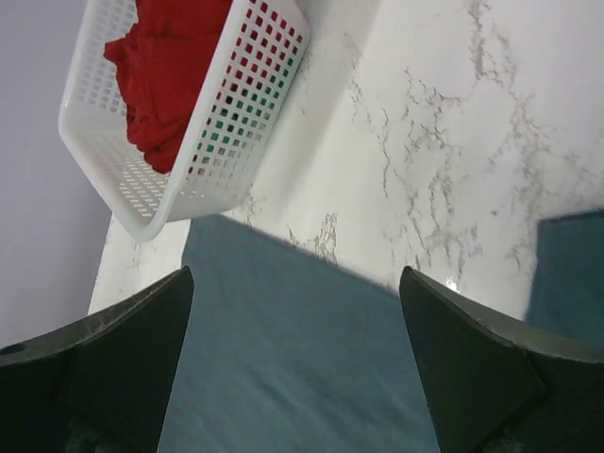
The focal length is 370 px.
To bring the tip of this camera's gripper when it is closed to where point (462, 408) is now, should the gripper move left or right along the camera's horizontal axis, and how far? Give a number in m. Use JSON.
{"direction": "right", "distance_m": 0.044}

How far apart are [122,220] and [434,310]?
0.299 metres

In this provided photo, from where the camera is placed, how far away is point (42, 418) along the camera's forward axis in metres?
0.064

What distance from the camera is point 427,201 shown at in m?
0.254

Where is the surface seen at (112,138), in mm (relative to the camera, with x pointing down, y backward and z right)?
(-121, -499, -255)

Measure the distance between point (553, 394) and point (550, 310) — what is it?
170mm

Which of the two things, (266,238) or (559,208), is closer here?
(559,208)

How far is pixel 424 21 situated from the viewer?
0.885ft

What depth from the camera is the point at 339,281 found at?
29.6cm

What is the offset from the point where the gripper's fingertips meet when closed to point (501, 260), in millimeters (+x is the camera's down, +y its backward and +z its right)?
(-1, -71, 123)

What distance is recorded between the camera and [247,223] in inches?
14.85

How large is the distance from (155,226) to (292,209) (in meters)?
0.118

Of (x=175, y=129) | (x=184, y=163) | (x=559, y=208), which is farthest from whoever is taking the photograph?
(x=175, y=129)

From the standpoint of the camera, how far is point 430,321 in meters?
0.117

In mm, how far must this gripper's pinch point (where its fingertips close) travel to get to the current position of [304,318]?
176

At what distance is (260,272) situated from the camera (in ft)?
1.169

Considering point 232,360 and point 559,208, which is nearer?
point 559,208

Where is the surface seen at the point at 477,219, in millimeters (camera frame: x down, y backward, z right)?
(-5, -231, 112)

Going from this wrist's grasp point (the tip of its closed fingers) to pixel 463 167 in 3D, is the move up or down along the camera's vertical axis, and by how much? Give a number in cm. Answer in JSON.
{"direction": "up", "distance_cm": 6.0}

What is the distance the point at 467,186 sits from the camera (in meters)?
0.238

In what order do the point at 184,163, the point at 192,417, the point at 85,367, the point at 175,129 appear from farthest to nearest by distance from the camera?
the point at 192,417 → the point at 175,129 → the point at 184,163 → the point at 85,367

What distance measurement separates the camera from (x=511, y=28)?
0.230 metres

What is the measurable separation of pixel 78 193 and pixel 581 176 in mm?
663

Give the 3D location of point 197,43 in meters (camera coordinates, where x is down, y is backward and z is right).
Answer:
(-0.159, -0.318, -0.089)

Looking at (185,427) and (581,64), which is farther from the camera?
(185,427)

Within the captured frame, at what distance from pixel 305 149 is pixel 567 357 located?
29.0cm

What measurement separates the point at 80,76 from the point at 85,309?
0.422m
